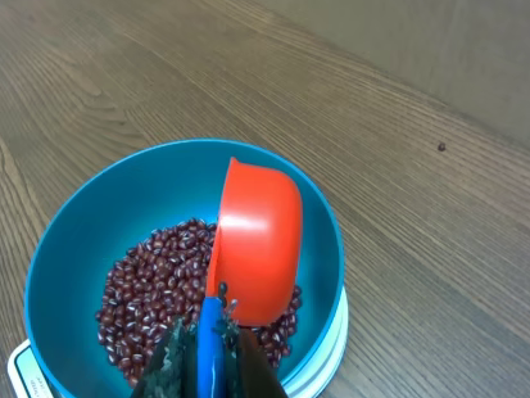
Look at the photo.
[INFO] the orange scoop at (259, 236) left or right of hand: right
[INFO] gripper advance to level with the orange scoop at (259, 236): 4.8 cm
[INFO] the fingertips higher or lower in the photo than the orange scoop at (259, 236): lower
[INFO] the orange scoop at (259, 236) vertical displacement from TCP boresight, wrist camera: up by 0.2 cm
